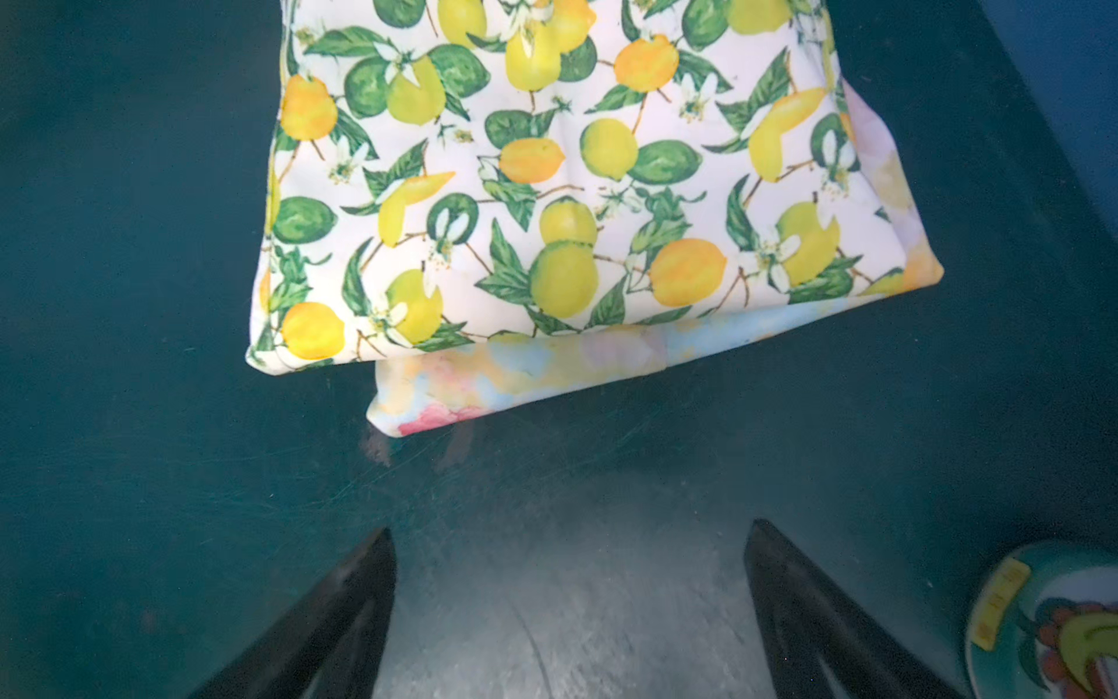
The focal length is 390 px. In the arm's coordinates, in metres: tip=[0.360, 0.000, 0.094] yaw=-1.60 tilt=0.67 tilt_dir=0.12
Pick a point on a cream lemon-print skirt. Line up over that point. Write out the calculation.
Cream lemon-print skirt: at (545, 181)
Going straight down, the gripper lands at: (589, 500)
Offset right in the image ≈ -0.013 m
Offset up in the image ≈ 0.108 m
Image right, in the arm's axes = (cos(yaw), sin(yaw)) = (cos(-1.60), sin(-1.60)) = (-0.029, -1.000)
Image up, in the arm's axes = (-sin(yaw), cos(yaw)) = (1.000, -0.029)
Move = offset right × image right + offset up × image up = -0.013 × (-0.029, -1.000) + 0.108 × (1.000, -0.029) = (0.108, 0.010) m
New position = tip + move = (0.360, 0.000) + (0.108, 0.010) = (0.468, 0.010) m
Length of the move = √(0.108² + 0.010²) = 0.108 m
Lined up before moving (within 0.02 m)? 0.108 ≥ 0.02, so no
